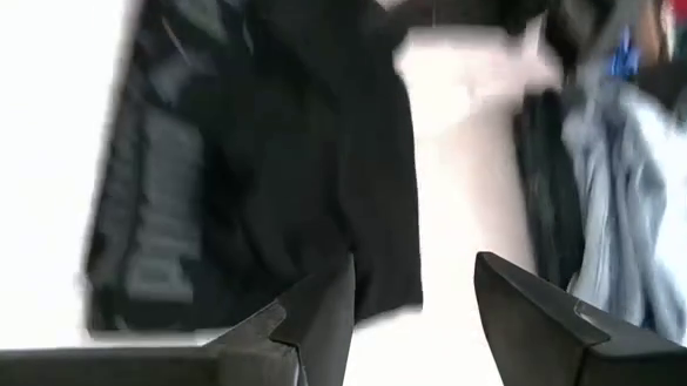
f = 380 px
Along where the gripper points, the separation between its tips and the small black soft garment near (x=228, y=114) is 9.5 cm.
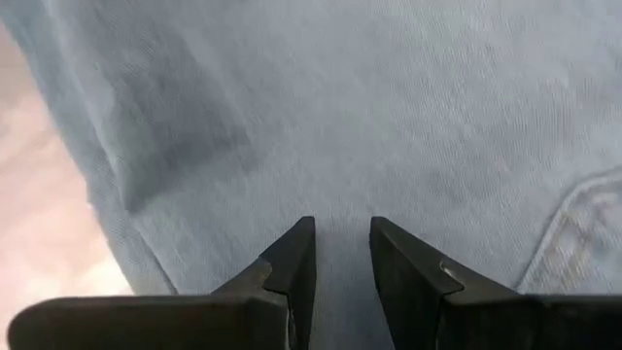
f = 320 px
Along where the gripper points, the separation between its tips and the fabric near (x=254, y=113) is 4.1 cm.
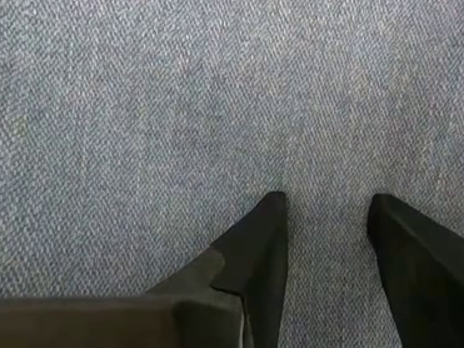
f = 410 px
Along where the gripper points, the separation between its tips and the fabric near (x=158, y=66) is 0.9 cm.
